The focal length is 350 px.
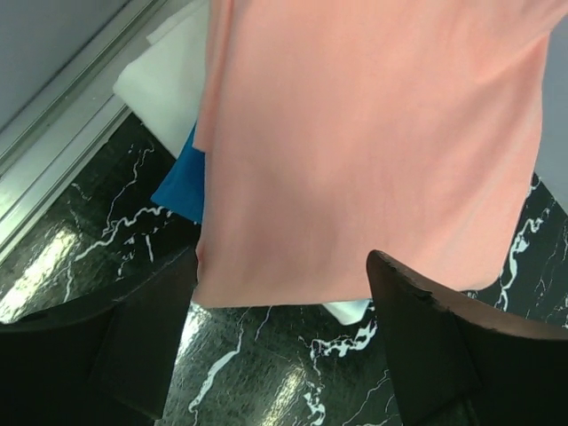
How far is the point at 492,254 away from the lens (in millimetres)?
239

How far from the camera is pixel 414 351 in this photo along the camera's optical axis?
0.093 metres

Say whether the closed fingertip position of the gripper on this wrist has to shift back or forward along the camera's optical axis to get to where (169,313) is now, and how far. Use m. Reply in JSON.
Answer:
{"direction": "back", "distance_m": 0.036}

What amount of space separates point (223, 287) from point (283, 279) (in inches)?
1.21

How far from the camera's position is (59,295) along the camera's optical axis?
203 mm

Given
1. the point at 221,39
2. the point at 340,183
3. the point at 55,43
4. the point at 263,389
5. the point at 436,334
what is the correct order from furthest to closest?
the point at 263,389 → the point at 55,43 → the point at 340,183 → the point at 221,39 → the point at 436,334

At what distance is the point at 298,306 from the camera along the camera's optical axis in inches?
10.56

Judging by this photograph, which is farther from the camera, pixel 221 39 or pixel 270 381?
pixel 270 381

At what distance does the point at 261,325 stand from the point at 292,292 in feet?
0.304

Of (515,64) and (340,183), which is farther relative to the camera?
(515,64)

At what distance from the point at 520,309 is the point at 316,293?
32.6cm

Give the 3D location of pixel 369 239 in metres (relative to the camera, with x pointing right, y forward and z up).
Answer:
(0.047, 0.194, -0.013)

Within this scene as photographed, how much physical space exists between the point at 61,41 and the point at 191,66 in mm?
88

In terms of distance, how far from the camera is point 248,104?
0.168 metres

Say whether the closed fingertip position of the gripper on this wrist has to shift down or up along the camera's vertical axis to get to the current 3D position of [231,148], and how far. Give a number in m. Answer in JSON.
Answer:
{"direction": "up", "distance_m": 0.052}

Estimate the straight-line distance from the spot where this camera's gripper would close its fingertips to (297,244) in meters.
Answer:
0.030

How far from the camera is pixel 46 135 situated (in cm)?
21.1

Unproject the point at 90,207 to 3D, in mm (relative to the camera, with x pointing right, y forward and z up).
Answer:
(-119, 209, 6)

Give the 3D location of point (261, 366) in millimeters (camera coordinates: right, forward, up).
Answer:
(-18, 256, -112)

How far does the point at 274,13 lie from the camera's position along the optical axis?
17.1 centimetres

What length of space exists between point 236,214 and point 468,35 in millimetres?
185

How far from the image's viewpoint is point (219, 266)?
16.1 cm

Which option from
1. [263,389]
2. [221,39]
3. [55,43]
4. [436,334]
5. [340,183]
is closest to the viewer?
[436,334]

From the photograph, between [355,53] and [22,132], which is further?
[22,132]

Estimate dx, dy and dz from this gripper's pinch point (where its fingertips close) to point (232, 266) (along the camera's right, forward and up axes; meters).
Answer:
(-0.023, 0.015, -0.005)

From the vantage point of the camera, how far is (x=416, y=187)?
20.7 cm

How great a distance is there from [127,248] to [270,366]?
0.443 feet
